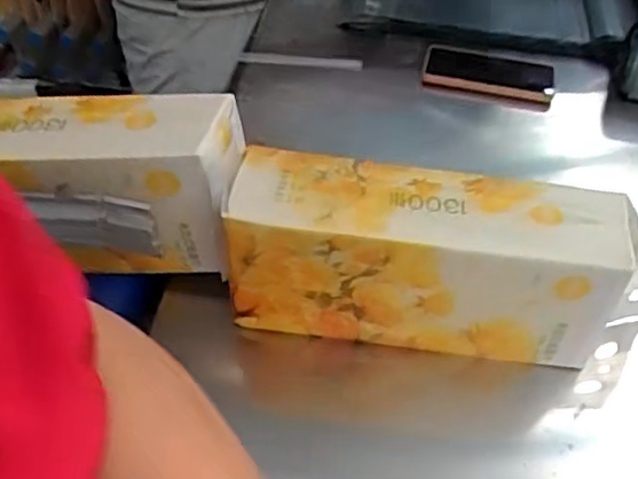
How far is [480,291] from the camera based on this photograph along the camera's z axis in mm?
512

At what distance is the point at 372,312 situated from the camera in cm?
55.0

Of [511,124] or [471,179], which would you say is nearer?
[471,179]

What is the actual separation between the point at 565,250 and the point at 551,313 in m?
0.056

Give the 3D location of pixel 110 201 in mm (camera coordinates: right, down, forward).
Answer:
(-155, -28, 519)

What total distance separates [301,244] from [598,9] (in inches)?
37.55

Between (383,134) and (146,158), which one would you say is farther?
(383,134)

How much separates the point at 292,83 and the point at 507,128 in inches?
11.32

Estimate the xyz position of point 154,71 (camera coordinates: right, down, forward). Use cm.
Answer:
(-23.0, -23.4, 99.1)

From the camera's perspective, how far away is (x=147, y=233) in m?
0.518

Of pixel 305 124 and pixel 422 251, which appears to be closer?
pixel 422 251

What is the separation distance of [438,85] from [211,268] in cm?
42.5

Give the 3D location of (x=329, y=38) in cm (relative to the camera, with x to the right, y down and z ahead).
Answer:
(1.7, -29.5, 103.0)

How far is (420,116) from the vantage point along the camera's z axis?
89.6 centimetres

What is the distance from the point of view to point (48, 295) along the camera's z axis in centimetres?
26.7

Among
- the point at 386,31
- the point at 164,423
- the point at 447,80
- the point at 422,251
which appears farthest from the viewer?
the point at 386,31

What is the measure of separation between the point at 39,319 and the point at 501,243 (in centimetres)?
32.6

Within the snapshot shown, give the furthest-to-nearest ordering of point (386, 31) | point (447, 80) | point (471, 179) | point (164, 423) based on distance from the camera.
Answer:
1. point (386, 31)
2. point (447, 80)
3. point (471, 179)
4. point (164, 423)

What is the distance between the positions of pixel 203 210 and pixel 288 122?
0.369 m

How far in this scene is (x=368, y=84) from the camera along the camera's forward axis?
34.39 inches

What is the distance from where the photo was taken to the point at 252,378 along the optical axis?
0.633m

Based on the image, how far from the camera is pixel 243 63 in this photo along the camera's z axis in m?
0.891

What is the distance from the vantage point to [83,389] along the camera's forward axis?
0.887 ft
